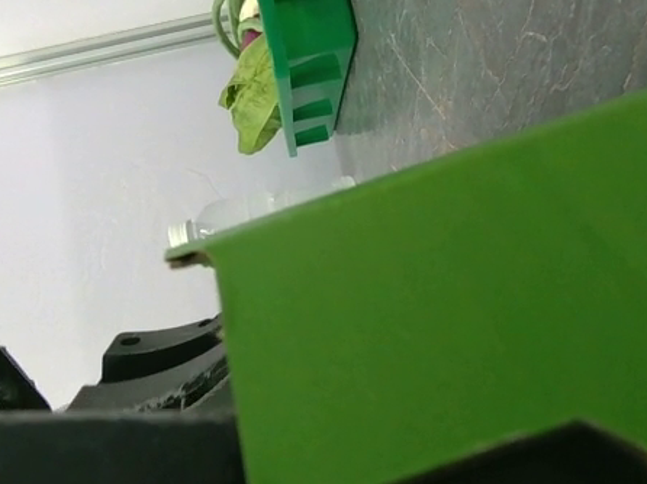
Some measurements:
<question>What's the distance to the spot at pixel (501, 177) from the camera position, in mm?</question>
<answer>Roughly 70 mm from the viewpoint.</answer>
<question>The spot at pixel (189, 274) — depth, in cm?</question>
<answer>Its depth is about 79.2 cm.</answer>
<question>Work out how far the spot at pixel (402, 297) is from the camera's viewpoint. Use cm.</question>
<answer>I'd estimate 6.3 cm.</answer>
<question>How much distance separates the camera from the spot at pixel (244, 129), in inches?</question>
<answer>Close to 22.6 in.</answer>
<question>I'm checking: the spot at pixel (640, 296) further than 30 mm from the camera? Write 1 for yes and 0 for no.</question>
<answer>1</answer>
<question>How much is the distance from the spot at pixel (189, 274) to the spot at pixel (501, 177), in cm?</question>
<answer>I'd say 75.3 cm.</answer>
